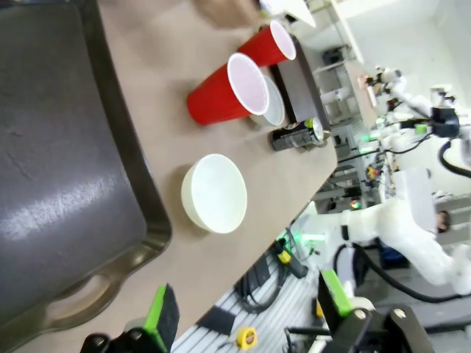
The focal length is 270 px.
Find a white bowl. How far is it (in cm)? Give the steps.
Position in the image: (215, 193)
Edges: (213, 154), (213, 232)
Size in pixels = 232 − 154 = 78 px
Physical size ≈ 10.9 cm
Distance from the camera = focal length × physical size ÷ size in pixels = 270 × 10.9 ÷ 78 = 37.7 cm
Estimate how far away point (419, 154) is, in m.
3.34
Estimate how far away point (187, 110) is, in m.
0.41
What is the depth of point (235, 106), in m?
0.36
